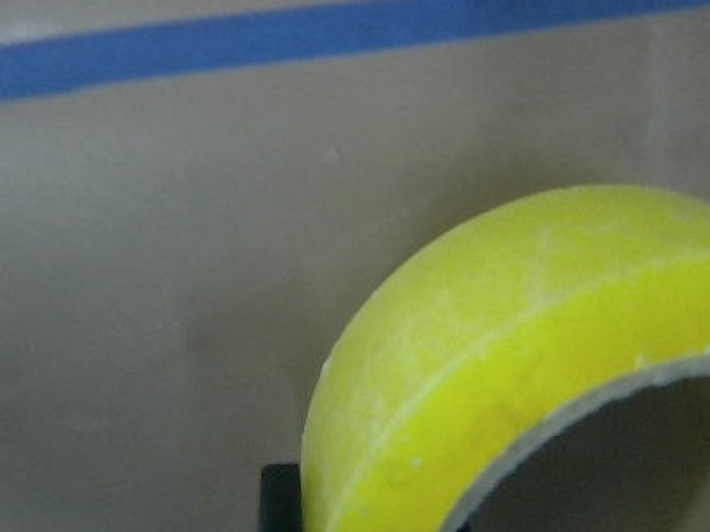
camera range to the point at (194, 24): 15.2 cm
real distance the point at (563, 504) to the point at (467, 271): 6.7 cm
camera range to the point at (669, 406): 18.3 cm
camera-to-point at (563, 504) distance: 18.6 cm
